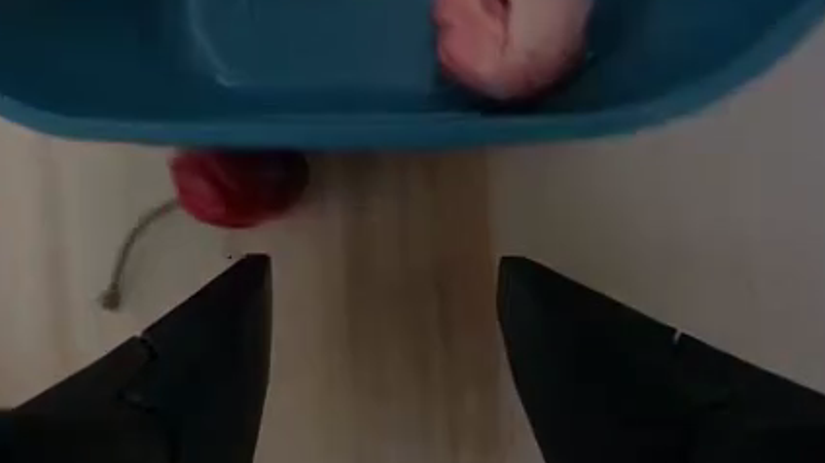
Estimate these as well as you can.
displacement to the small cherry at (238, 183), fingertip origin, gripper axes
Left 2.6 cm, up 1.7 cm and forward 0.6 cm.
